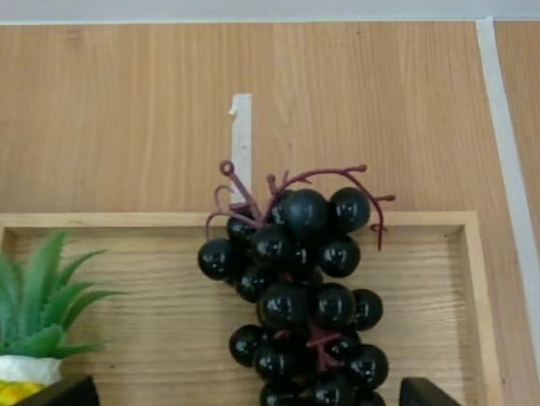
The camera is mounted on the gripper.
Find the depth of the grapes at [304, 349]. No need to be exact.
24 centimetres
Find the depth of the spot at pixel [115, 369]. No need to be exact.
27 centimetres
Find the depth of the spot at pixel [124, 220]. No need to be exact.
29 centimetres
